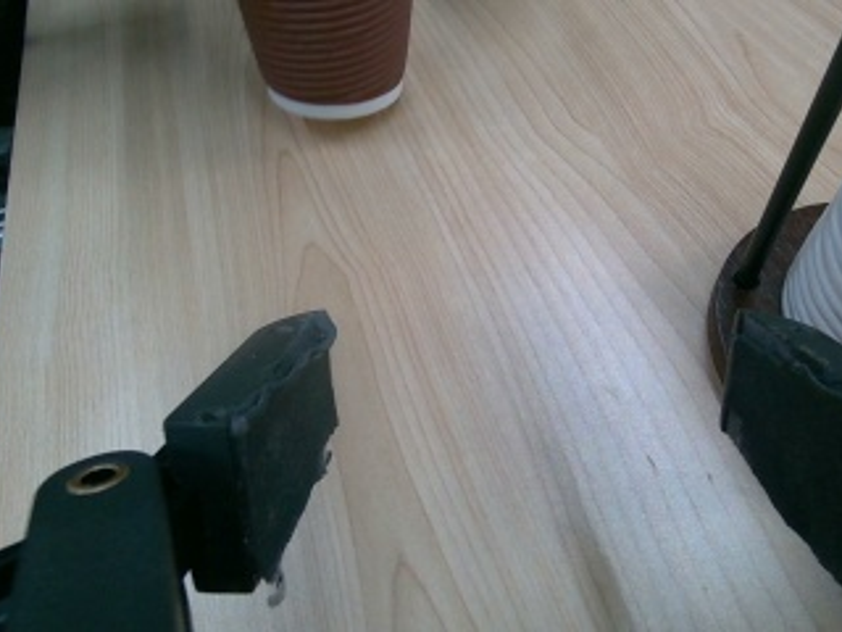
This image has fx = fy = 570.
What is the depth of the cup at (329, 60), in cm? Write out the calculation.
Real size ≈ 6.2 cm
Endpoints: (256, 60), (406, 60)
Size in pixels = 406 - 256 = 150 px
Distance = focal length × real size / size in pixels = 570 × 6.2 / 150 = 23.6 cm
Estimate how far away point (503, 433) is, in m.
0.182
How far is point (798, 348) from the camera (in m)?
0.081
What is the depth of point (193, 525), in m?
0.071
